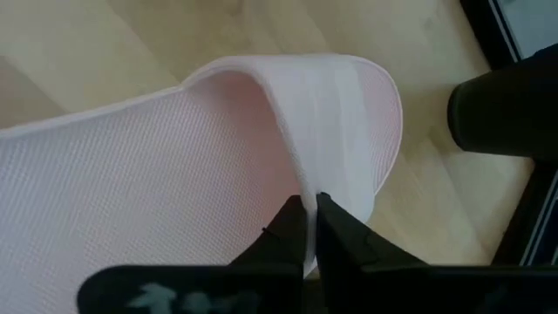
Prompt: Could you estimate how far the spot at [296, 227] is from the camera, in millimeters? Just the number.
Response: 76

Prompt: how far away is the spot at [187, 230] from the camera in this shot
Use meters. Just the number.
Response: 0.140

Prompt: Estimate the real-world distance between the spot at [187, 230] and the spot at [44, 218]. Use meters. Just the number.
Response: 0.058

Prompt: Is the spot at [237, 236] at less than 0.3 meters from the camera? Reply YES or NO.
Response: YES

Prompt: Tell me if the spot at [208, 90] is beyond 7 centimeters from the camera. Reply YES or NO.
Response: YES

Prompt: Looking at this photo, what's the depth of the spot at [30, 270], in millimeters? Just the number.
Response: 112

